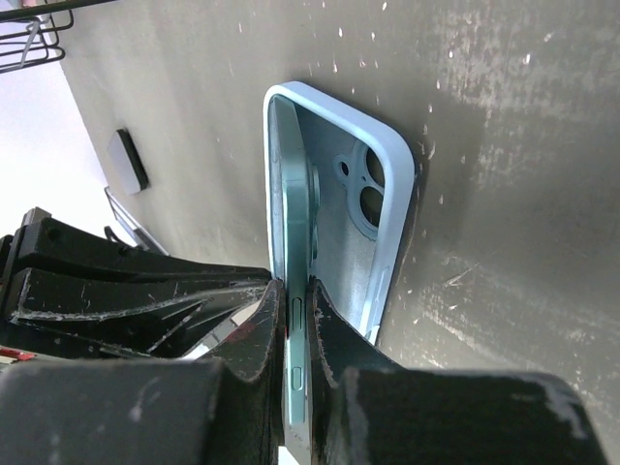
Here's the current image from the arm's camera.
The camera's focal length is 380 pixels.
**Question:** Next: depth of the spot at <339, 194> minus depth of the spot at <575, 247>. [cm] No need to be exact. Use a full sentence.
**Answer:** The depth offset of the spot at <339, 194> relative to the spot at <575, 247> is 6 cm.

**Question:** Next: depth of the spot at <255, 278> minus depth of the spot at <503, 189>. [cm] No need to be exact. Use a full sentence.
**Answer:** The depth offset of the spot at <255, 278> relative to the spot at <503, 189> is 12 cm.

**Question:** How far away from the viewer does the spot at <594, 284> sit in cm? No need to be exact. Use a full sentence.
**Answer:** From the lens, the spot at <594, 284> is about 9 cm away.

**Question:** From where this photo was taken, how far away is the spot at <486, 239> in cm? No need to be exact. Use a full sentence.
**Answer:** The distance from the camera to the spot at <486, 239> is 11 cm.

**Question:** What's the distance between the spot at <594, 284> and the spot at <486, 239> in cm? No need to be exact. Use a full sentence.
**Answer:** The distance from the spot at <594, 284> to the spot at <486, 239> is 3 cm.

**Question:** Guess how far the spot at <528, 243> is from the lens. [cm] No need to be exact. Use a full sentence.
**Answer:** The distance from the camera to the spot at <528, 243> is 10 cm.

